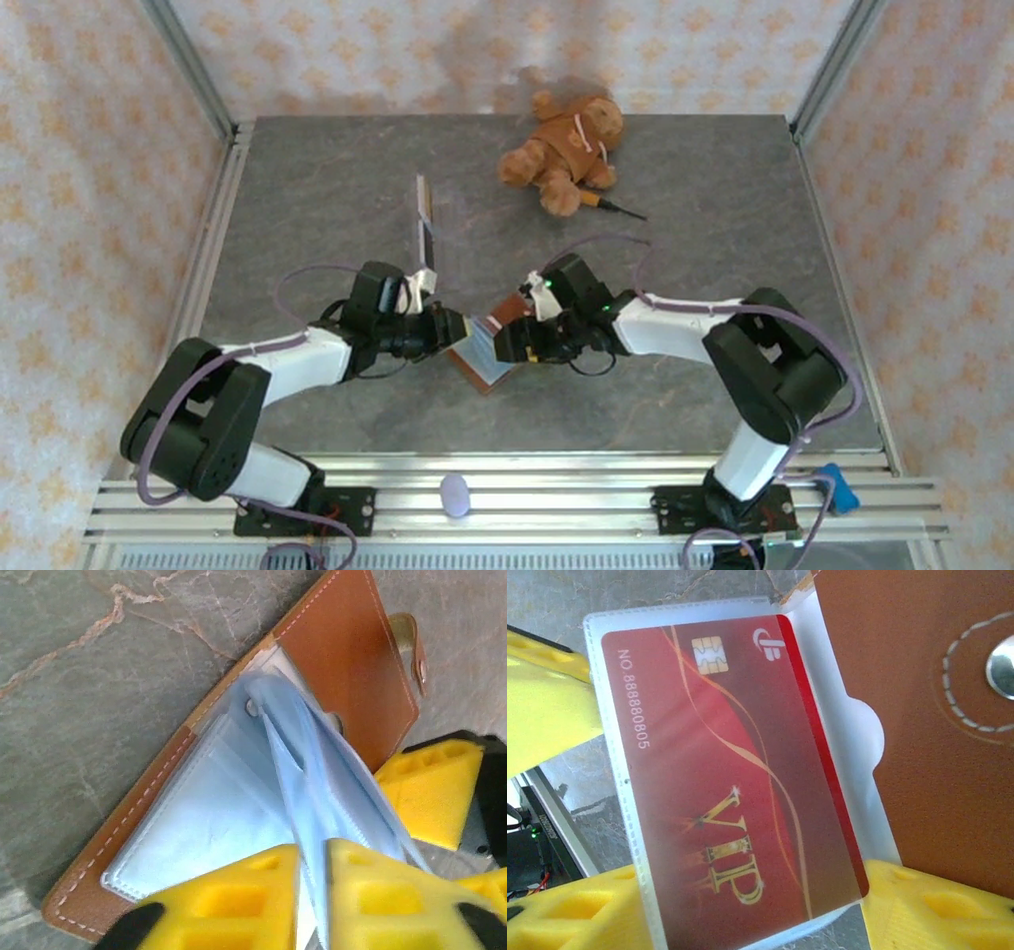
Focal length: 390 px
How far apart are the fingertips and the brown leather card holder located at (355,664)?
A: 4.7 cm B: 21.3 cm C: 10.0 cm
Answer:
C
